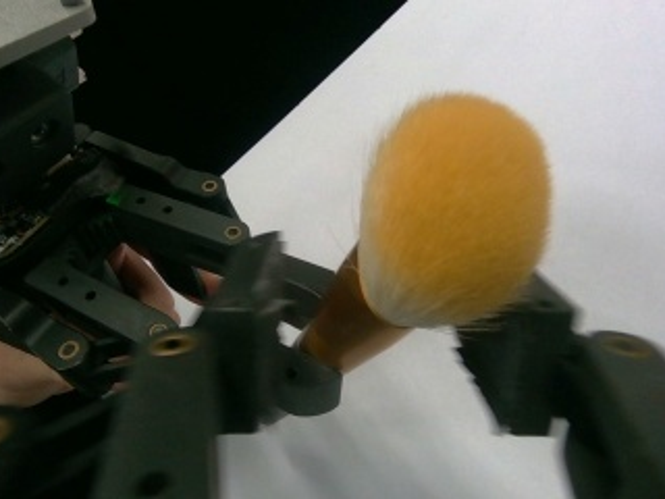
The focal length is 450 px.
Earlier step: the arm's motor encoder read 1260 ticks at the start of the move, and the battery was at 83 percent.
- camera distance: the point at column 269, row 25 less than the bristles at column 451, row 208? Write 1 for yes and 0 for no.
= 0
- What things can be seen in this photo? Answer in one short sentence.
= A brush with orange and white bristles, dark robotic gripper parts, part of a person's hand and a white surface are in view.
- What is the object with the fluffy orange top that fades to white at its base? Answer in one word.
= Brush
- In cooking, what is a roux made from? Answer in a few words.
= Flour and fat
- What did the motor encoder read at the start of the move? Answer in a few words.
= 1260 ticks
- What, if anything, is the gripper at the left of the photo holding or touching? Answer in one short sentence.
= It is holding the makeup brush by its brown lower part.
